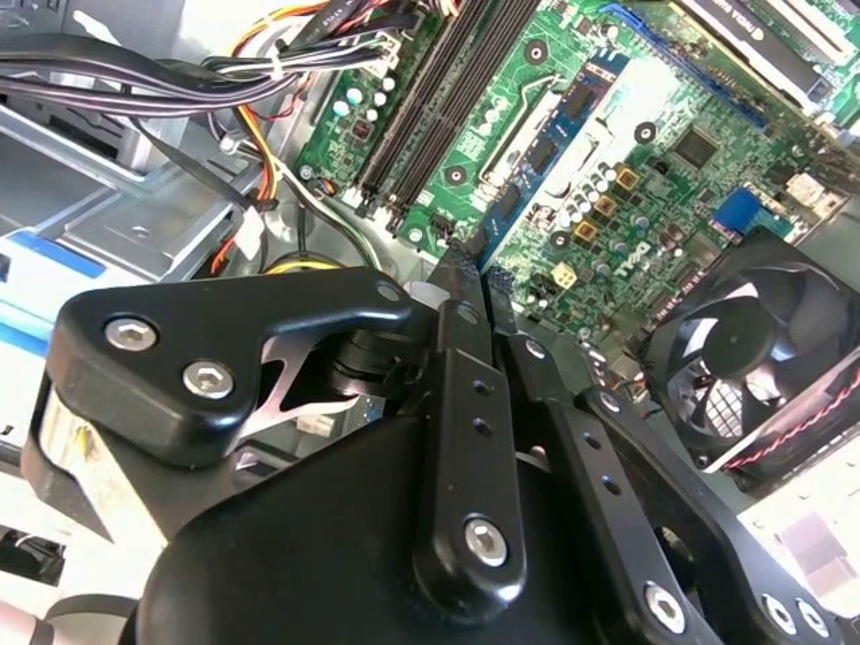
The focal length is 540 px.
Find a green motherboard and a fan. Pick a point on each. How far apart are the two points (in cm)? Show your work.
Green motherboard: pixel (688, 131), depth ≈ 28.7 cm
Fan: pixel (762, 328), depth ≈ 23.4 cm
Gap across the image ≈ 10.6 cm
Depth gap = 28.7 − 23.4 = 5.3 cm
Total distance = √(gap across the image² + depth gap²) = √(10.6² + 5.3²) = 11.9 cm
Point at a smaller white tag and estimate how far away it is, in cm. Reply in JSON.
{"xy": [251, 229], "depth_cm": 24.1}
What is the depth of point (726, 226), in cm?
31.1
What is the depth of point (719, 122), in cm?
28.5
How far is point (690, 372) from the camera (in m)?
0.267
